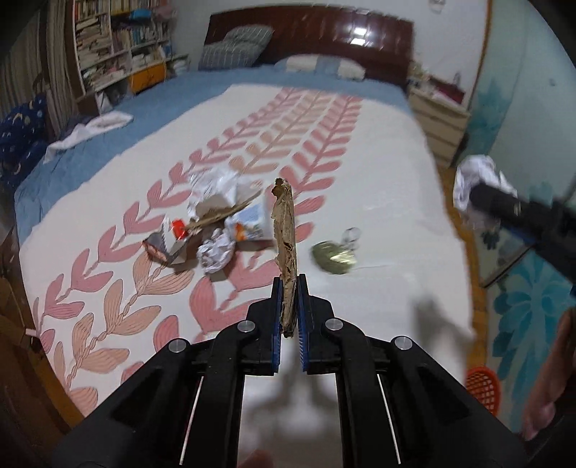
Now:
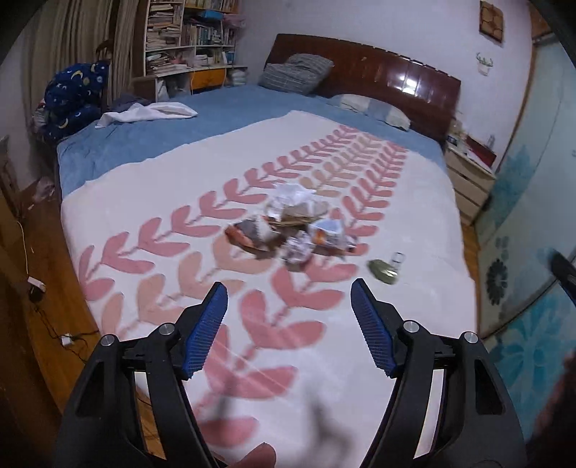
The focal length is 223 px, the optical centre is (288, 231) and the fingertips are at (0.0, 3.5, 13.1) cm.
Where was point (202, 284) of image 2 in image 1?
[124, 317]
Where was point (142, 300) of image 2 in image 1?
[76, 345]
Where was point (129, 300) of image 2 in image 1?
[67, 348]
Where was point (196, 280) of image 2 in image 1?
[118, 314]
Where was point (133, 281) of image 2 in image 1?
[69, 327]
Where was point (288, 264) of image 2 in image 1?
[208, 273]
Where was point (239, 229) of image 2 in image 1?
[149, 245]
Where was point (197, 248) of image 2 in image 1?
[120, 275]
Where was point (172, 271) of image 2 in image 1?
[99, 308]
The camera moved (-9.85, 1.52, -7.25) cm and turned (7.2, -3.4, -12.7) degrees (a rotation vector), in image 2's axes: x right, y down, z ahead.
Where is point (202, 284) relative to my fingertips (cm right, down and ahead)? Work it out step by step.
In image 1: (124, 317)
Lens distortion: too large to triangulate
Depth ~ 27.7 cm
Right of the camera ~ -11.4 cm
Down from the camera ~ 7.1 cm
Offset = (right, down, depth) - fingertips = (-11.4, 7.1, 27.7) - (0.0, 3.5, 13.1) = (-11.4, 3.6, 14.6) cm
Between the fingers? no
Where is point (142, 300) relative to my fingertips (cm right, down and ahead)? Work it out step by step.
In image 1: (76, 345)
Lens distortion: too large to triangulate
Depth ~ 22.1 cm
Right of the camera ~ -18.0 cm
Down from the camera ~ 8.4 cm
Offset = (right, down, depth) - fingertips = (-18.0, 8.4, 22.1) - (0.0, 3.5, 13.1) = (-18.0, 4.9, 9.0) cm
Between the fingers? no
